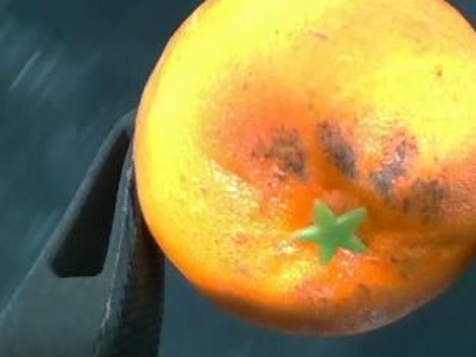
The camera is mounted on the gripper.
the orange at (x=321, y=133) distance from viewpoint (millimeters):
75
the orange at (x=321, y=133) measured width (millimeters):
64
